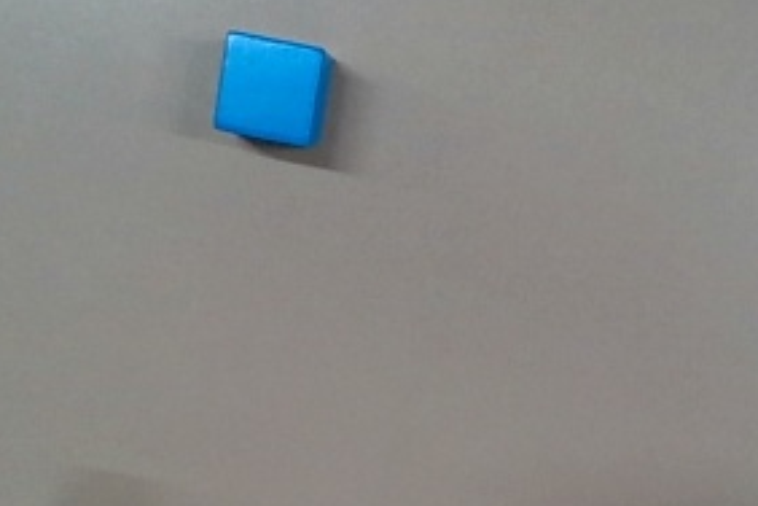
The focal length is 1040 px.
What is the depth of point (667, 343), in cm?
60.1
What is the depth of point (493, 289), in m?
0.595
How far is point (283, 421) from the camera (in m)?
0.612
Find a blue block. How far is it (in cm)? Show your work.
Pixel: (275, 82)
Edge pixels: (221, 82), (327, 99)
Apparent span = √((327 − 221)² + (99 − 82)²) = 107 px
Real span ≈ 5.4 cm
Distance from the camera = focal length × real span / apparent span = 1040 × 5.4 / 107 = 52.5 cm
